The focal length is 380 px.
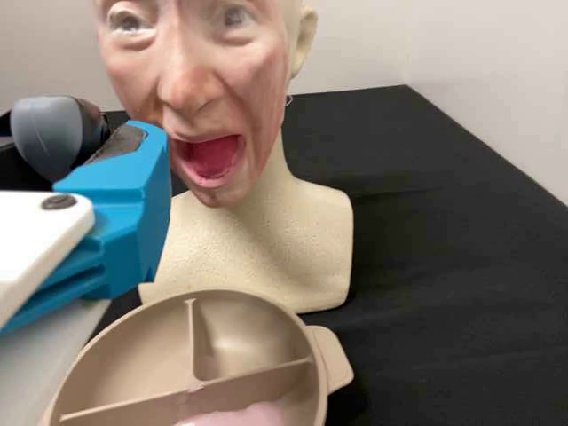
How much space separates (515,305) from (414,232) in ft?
0.409

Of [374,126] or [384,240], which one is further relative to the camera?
[374,126]

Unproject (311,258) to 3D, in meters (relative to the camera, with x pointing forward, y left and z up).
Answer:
(0.343, -0.020, -0.046)

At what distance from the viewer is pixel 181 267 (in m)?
0.350

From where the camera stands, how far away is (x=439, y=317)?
0.330 meters

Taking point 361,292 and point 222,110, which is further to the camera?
point 361,292

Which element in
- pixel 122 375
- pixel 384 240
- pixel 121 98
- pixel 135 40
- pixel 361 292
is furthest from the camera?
pixel 384 240

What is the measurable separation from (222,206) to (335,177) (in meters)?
0.310

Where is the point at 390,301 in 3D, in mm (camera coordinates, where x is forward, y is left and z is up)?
(349, -92, -86)

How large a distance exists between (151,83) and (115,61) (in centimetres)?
2.5

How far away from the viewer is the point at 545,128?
1.533 feet

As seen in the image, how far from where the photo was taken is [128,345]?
0.969 ft

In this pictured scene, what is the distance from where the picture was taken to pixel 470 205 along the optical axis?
0.464 meters

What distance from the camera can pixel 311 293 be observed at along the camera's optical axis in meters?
0.342

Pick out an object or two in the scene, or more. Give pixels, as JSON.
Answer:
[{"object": "spoon", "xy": [49, 133]}]

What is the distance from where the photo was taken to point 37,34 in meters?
0.809

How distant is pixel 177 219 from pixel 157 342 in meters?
0.113

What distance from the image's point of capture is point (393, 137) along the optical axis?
2.165 feet
